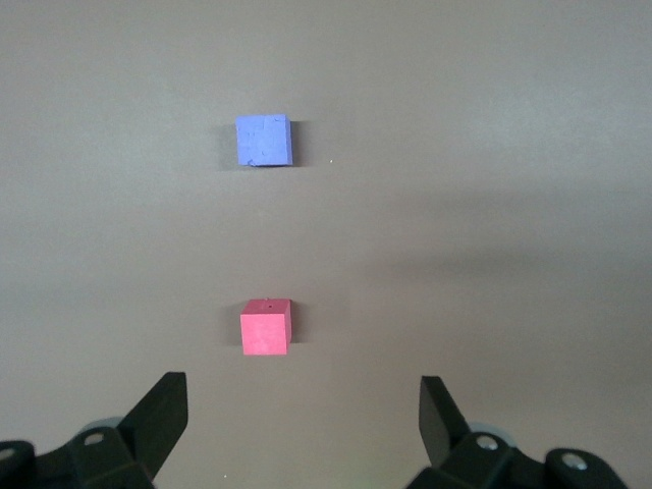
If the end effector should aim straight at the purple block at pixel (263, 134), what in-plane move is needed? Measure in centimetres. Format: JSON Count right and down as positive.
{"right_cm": -7.0, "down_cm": -17.2}
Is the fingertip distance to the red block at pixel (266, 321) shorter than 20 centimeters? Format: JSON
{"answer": false}
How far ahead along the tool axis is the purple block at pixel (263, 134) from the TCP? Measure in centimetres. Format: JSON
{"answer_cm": 33.1}
